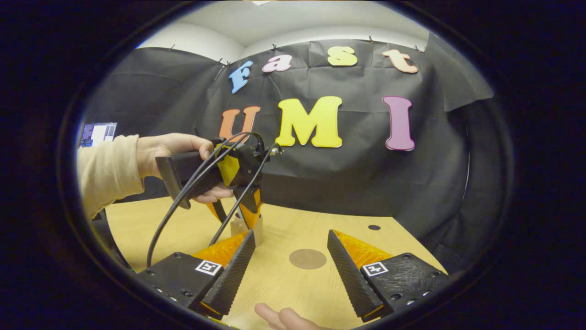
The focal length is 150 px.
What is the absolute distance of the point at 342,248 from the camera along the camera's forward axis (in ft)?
0.329

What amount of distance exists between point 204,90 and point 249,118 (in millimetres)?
667

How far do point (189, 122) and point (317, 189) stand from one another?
109.7 cm

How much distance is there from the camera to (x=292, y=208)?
28.61 inches

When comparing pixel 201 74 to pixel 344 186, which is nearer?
pixel 344 186

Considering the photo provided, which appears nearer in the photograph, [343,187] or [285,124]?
[343,187]

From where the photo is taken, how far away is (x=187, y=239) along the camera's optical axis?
0.279 meters

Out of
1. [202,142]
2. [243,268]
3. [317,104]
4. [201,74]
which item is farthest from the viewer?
[201,74]

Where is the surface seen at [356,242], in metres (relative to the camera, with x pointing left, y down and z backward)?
(-0.055, 0.073, -0.105)

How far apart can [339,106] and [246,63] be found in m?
0.982

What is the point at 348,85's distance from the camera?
0.632 metres

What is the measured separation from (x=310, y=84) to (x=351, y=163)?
0.562 metres

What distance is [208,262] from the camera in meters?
0.064

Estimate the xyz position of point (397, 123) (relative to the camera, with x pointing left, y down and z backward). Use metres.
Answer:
(-0.455, -0.227, -0.503)

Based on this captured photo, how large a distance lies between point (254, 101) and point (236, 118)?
18.0cm

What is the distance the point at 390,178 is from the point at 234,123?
98.0cm

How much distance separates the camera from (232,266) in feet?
0.234

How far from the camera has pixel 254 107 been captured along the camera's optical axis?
841mm

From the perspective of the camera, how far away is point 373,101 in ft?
1.866

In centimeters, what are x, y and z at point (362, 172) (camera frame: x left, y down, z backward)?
(-29.8, 1.5, -59.5)

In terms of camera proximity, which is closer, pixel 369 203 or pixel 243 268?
pixel 243 268

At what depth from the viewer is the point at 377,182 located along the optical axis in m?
0.567

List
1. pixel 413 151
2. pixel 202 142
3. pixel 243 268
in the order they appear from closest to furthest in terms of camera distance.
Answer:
pixel 243 268 → pixel 202 142 → pixel 413 151
